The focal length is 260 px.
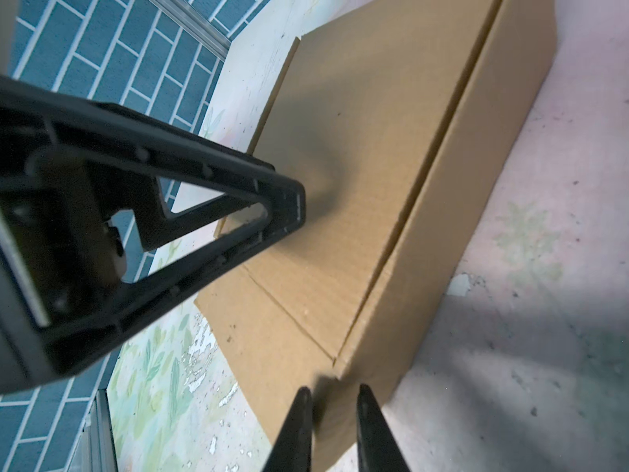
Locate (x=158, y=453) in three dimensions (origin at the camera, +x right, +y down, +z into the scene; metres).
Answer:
(-0.164, 0.215, 0.282)

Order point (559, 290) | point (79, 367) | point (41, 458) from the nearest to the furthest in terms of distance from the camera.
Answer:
point (79, 367) → point (559, 290) → point (41, 458)

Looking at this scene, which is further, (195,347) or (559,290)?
(195,347)

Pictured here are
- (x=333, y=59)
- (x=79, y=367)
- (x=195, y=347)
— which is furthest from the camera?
(x=195, y=347)

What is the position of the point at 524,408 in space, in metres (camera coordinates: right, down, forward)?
(0.075, 0.057, 0.088)

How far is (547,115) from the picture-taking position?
112 millimetres

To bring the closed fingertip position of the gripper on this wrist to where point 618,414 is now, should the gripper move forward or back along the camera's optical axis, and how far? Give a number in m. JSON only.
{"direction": "back", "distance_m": 0.020}

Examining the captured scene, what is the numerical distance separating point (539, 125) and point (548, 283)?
0.07 metres

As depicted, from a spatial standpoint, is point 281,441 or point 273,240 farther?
point 273,240

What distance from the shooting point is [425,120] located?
0.297 feet

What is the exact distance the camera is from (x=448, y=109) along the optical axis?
3.42 inches

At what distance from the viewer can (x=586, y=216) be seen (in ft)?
0.30

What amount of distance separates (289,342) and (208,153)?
7.0 centimetres

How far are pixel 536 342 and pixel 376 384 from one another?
0.06m

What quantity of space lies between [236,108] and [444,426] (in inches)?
18.25

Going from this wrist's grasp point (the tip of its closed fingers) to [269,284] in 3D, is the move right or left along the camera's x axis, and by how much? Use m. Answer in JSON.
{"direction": "left", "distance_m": 0.026}

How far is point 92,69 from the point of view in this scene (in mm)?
515

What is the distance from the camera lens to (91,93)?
0.52 m

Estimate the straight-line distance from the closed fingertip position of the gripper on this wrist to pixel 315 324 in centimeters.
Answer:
2.5

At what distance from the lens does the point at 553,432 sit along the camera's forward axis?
0.265 ft

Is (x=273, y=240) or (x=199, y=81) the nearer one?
(x=273, y=240)

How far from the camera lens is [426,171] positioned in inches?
3.46

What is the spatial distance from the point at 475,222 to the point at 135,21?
0.71 meters

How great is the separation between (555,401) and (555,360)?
13 millimetres

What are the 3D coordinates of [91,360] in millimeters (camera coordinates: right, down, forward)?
(-56, 30, 70)

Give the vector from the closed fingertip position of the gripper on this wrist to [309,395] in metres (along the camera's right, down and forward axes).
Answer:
(-0.007, -0.005, -0.006)

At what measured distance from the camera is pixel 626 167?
0.291ft
